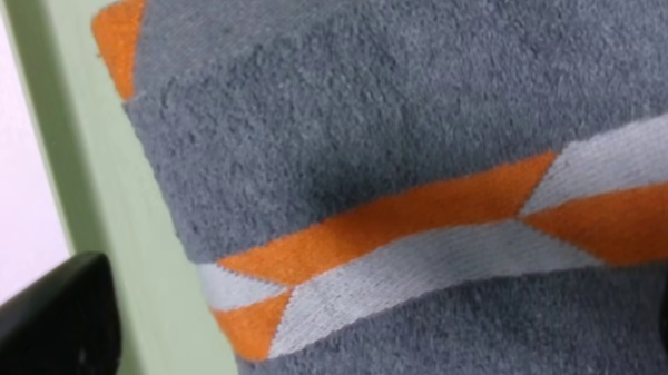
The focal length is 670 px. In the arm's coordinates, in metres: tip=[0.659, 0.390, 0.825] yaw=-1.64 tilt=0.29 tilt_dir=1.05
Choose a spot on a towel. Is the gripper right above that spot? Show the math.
Towel: pixel (422, 115)
Where the gripper would land: (427, 193)
Gap right in the picture ≈ -0.002 m
Gap up in the picture ≈ 0.022 m
Picture right, in the arm's axes = (cos(yaw), sin(yaw)) = (cos(-1.64), sin(-1.64)) = (-0.069, -0.998)
Picture up, in the arm's axes = (-sin(yaw), cos(yaw)) = (0.998, -0.069)
Move = gap right · picture right + gap up · picture up = -0.002 · (-0.069, -0.998) + 0.022 · (0.998, -0.069) = (0.022, 0.000) m
New position = tip + move = (0.659, 0.390) + (0.022, 0.000) = (0.681, 0.390) m
Distance to move = √(0.022² + 0.000²) = 0.022 m
Lined up (within 0.02 m)? 0.022 ≥ 0.02, so no
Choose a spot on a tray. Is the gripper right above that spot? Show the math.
Tray: pixel (62, 80)
Where the gripper would land: (427, 193)
Gap right in the picture ≈ -0.131 m
Gap up in the picture ≈ 0.017 m
Picture right, in the arm's axes = (cos(yaw), sin(yaw)) = (cos(-1.64), sin(-1.64)) = (-0.069, -0.998)
Picture up, in the arm's axes = (-sin(yaw), cos(yaw)) = (0.998, -0.069)
Move = gap right · picture right + gap up · picture up = -0.131 · (-0.069, -0.998) + 0.017 · (0.998, -0.069) = (0.026, 0.130) m
New position = tip + move = (0.659, 0.390) + (0.026, 0.130) = (0.685, 0.520) m
Distance to move = √(0.026² + 0.130²) = 0.133 m
Lined up (within 0.02 m)? 0.133 ≥ 0.02, so no
